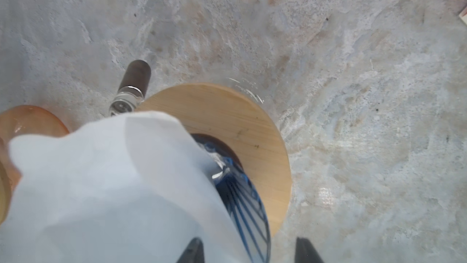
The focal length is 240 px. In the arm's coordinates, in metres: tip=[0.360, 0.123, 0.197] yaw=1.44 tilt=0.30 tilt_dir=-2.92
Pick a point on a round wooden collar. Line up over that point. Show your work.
Round wooden collar: pixel (243, 123)
Where the gripper would land: (257, 175)
Gap right in the image ≈ -0.009 m
Gap up in the image ≈ 0.032 m
Image right, in the arm's axes = (cos(yaw), sin(yaw)) = (cos(1.44), sin(1.44)) = (0.130, 0.991)
Image up, in the arm's axes = (-sin(yaw), cos(yaw)) = (-0.991, 0.130)
Move = gap right · image right + gap up · image up = -0.009 · (0.130, 0.991) + 0.032 · (-0.991, 0.130) = (-0.033, -0.005) m
Goal = tip + move = (0.360, 0.123) + (-0.033, -0.005) = (0.327, 0.118) m
Length of the move = √((-0.033)² + (-0.005)²) = 0.033 m
Lined up to begin with (within 0.02 m)? 0.033 ≥ 0.02, so no
